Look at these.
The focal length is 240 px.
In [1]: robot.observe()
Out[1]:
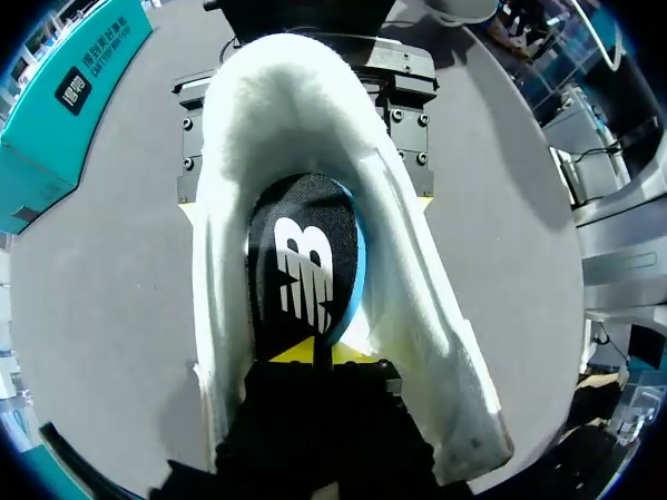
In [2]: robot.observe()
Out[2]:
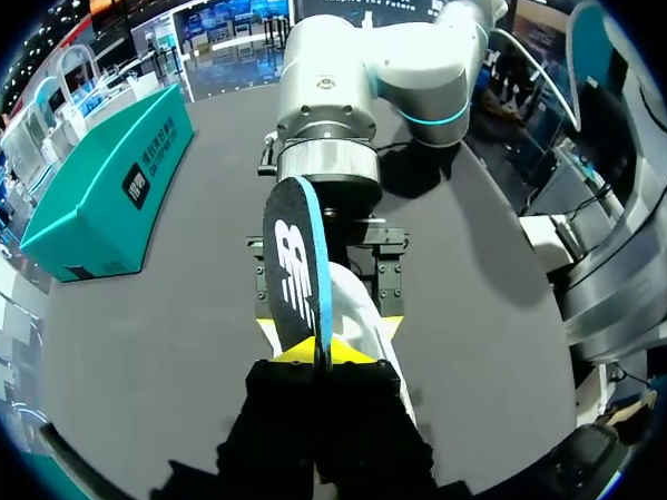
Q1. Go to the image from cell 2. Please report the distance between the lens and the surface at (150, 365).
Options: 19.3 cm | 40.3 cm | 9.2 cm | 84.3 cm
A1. 19.3 cm

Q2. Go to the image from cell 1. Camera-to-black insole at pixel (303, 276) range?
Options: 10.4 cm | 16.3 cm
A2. 10.4 cm

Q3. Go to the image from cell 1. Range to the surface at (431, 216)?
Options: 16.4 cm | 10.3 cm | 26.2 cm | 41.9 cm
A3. 16.4 cm

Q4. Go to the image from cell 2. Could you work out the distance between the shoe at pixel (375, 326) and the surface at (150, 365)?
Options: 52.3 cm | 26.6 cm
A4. 26.6 cm

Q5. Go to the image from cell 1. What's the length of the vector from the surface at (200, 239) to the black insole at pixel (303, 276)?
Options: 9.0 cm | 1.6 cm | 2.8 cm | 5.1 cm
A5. 5.1 cm

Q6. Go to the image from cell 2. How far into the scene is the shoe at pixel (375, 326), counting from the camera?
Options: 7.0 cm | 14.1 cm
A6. 14.1 cm

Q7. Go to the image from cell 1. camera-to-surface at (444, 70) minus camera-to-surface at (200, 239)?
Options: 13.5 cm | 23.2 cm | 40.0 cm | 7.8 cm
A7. 13.5 cm

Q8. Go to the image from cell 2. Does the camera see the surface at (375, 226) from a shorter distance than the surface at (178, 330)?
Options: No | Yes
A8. Yes

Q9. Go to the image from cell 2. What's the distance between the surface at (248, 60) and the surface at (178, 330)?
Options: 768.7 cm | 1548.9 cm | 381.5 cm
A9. 381.5 cm

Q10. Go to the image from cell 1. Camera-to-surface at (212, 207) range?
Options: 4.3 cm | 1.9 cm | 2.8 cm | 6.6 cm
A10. 6.6 cm

